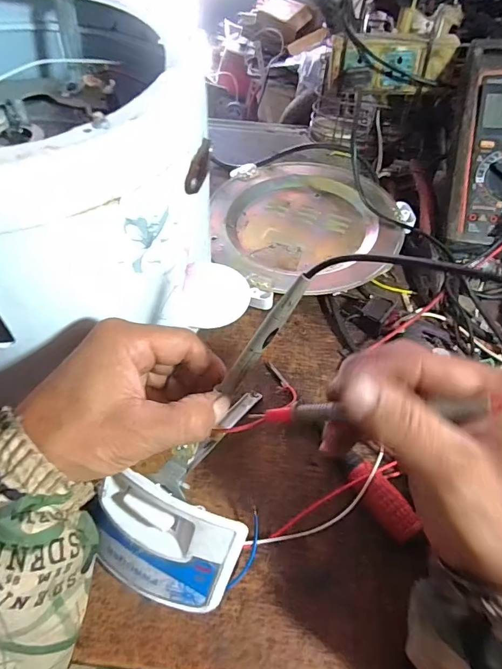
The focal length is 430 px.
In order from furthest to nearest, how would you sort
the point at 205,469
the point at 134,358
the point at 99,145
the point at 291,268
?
the point at 291,268 > the point at 205,469 > the point at 134,358 > the point at 99,145

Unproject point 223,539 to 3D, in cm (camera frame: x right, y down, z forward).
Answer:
(-1.5, 11.1, 23.6)

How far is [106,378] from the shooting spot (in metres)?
0.228

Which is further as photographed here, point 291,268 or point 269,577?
point 291,268

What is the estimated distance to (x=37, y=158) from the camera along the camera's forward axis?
0.195 meters

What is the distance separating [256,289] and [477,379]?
24.3 cm

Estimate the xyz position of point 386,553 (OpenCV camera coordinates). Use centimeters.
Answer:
(8.8, 14.3, 28.6)

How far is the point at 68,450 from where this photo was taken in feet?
0.701

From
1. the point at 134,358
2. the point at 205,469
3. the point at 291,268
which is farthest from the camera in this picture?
the point at 291,268

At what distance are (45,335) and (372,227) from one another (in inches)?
13.34

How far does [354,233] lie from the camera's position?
1.504 feet

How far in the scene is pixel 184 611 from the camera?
26.5 cm

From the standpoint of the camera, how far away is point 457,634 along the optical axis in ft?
0.660

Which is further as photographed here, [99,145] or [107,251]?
[107,251]

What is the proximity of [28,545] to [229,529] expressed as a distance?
0.098 m

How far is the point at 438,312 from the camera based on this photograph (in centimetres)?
41.6

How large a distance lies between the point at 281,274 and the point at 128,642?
30.5cm

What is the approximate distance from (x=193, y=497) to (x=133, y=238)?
0.184m

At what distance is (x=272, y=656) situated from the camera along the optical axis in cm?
25.7

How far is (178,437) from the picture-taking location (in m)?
0.226

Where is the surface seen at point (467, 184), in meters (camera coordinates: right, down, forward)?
(0.217, -0.152, 0.433)

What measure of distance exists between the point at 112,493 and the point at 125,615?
7.7 cm

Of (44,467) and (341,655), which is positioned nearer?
(44,467)
